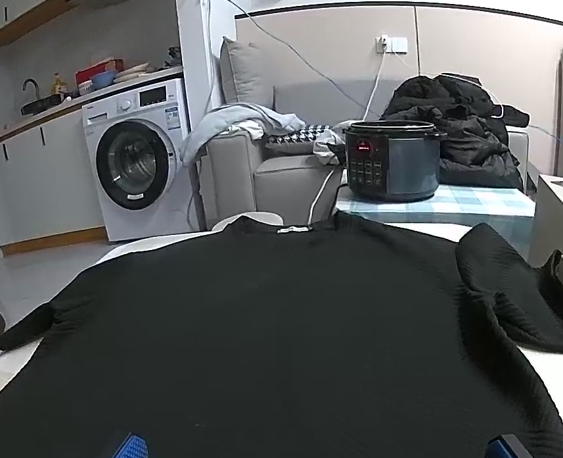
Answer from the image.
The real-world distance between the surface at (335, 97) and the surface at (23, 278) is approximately 2.4 m.
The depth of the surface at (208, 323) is 0.4 m.
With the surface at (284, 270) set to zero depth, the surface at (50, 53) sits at 2.1 m.
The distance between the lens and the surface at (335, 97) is 2.6 m.
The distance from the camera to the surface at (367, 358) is 0.4 m.
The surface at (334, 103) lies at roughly 2.6 m from the camera.
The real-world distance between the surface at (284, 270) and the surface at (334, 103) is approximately 2.3 m.
